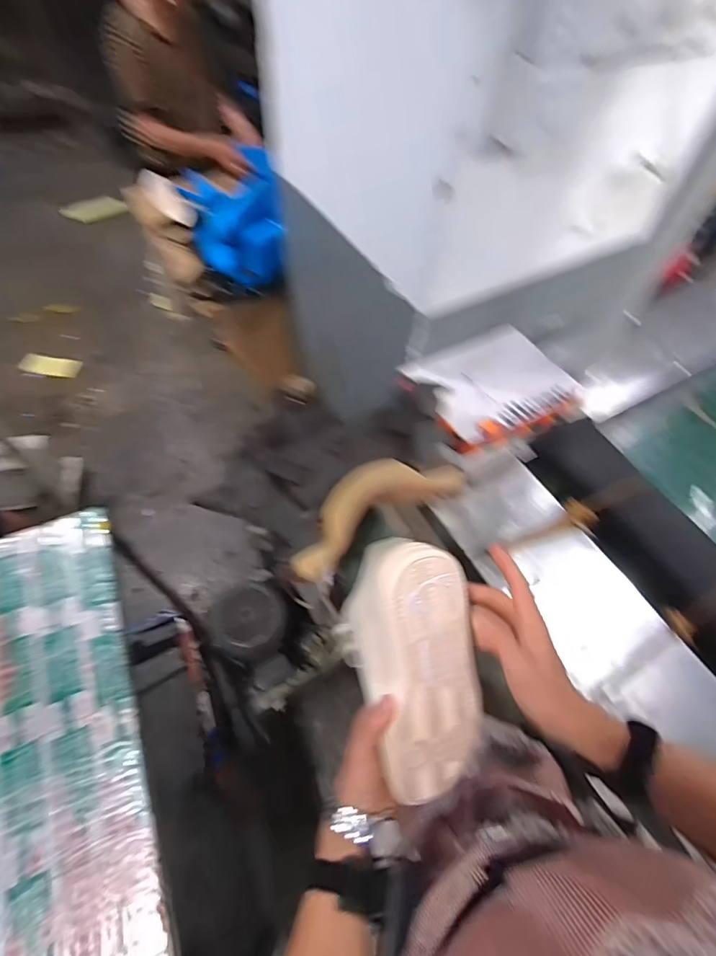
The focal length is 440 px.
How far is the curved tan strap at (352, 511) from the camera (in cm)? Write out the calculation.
Opposite edges: (293, 575), (454, 467)
Real span ≈ 18.9 cm
Span in pixels = √((454 - 293)² + (575 - 467)²) = 194 px
Distance = focal length × real span / span in pixels = 440 × 18.9 / 194 = 42.9 cm
